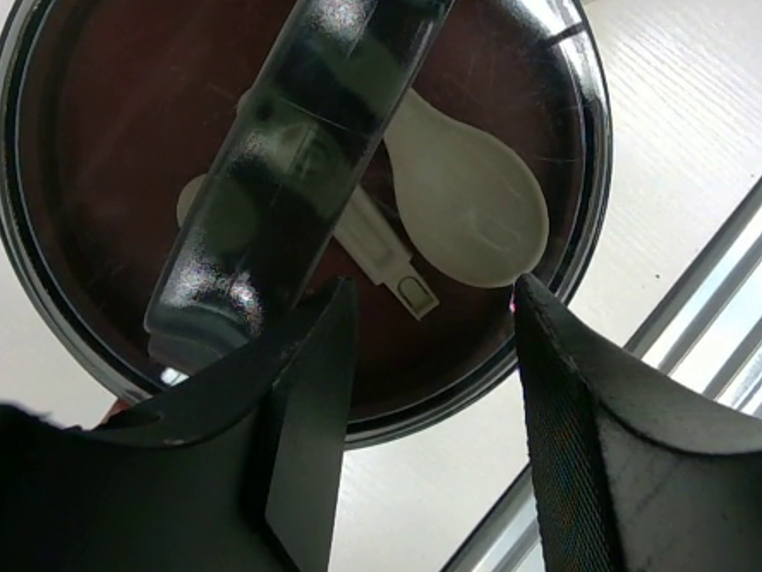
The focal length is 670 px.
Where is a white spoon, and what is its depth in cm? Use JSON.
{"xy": [472, 205], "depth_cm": 16.4}
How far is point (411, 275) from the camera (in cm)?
16.8
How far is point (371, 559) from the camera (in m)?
0.352
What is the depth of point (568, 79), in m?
0.156
